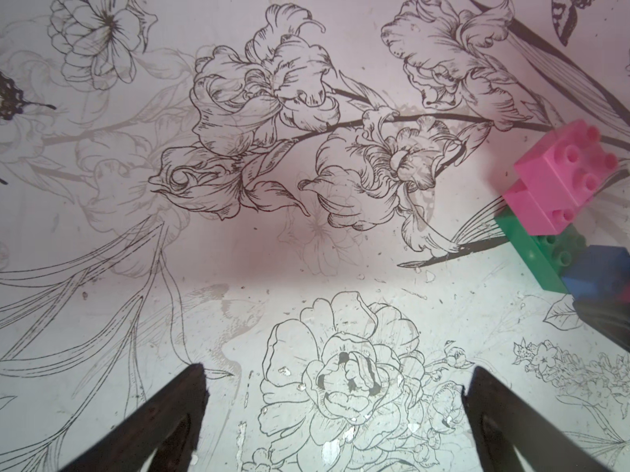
Prompt: In the gripper's own frame, what is the left/right and up/down move toward the pink brick at x=540, y=222? Tell me briefly.
Response: Shift it 11.4 cm right and 2.5 cm up.

Prompt: left or right of the jaws: the lego at x=616, y=271
Tell me briefly.
Response: For the lego at x=616, y=271, it's right.

Prompt: Would a move to the left bring the gripper in line with the green brick at x=548, y=253?
Response: no

Prompt: How far does the green brick at x=548, y=253 lie from the point of view of this shot? Tell me briefly.
Response: 17.0 cm from the camera.

